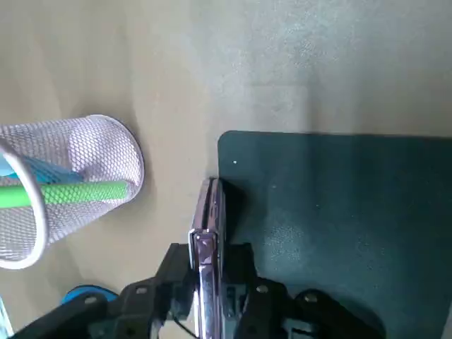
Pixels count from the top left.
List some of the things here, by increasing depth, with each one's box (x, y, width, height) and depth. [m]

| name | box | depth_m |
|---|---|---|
| black mouse pad | [218, 131, 234, 208] | 0.184 |
| white mesh pen holder | [0, 115, 144, 154] | 0.212 |

